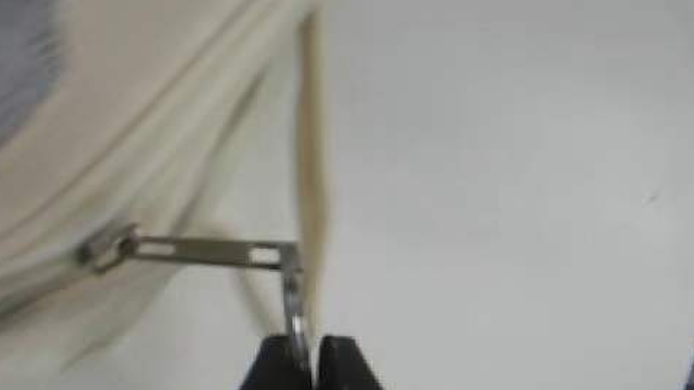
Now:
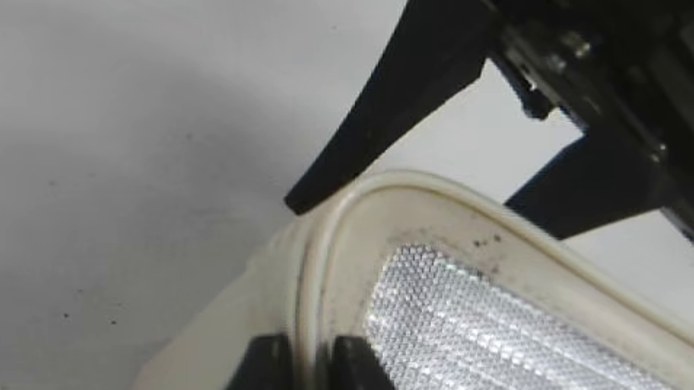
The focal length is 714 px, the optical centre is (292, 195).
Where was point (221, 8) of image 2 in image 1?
out of view
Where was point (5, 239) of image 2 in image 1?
out of view
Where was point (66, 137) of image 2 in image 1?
out of view
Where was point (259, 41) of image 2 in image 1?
out of view
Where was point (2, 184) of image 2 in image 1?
out of view
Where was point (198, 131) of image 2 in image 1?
out of view
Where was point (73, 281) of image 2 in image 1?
out of view
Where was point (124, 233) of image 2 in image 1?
out of view
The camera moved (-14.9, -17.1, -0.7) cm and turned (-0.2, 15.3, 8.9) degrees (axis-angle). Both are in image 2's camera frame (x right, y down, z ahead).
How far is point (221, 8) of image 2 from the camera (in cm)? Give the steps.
In image 1: out of view, so can't triangulate
Estimated depth ≈ 33.7 cm
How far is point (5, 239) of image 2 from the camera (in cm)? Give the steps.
In image 1: out of view, so can't triangulate
Estimated depth ≈ 27.1 cm
